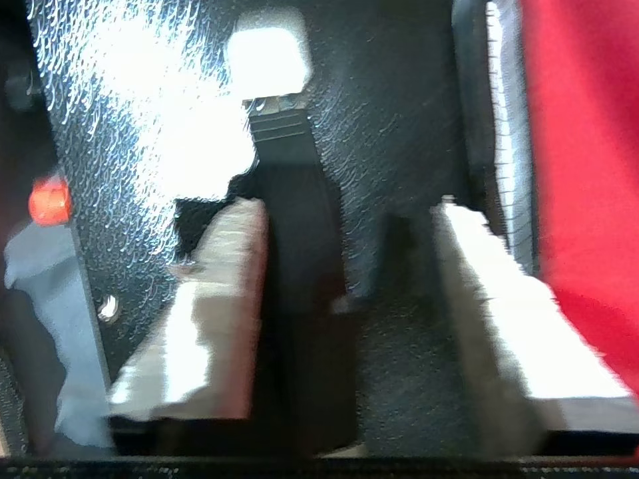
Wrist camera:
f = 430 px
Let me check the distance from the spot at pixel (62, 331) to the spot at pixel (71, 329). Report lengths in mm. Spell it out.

Three millimetres.

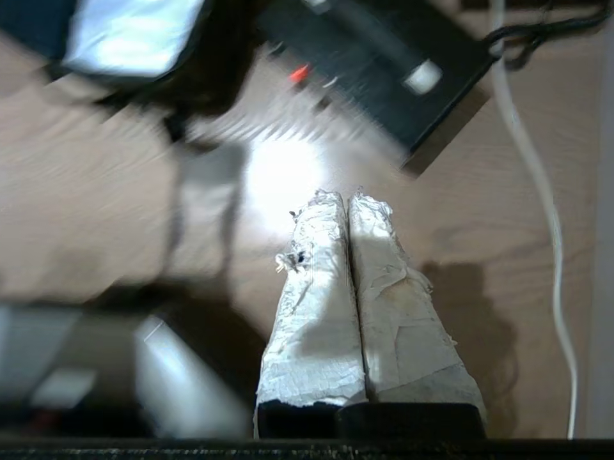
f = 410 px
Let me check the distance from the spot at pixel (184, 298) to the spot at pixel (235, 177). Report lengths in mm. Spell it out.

Two hundred twenty-three millimetres.

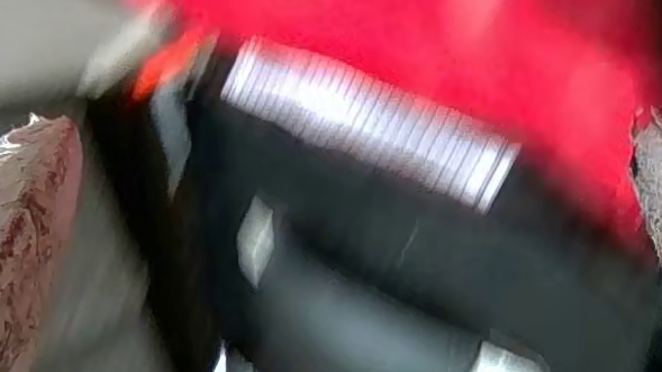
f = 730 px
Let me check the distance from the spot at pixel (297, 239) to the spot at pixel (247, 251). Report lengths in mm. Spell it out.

Forty-four millimetres.

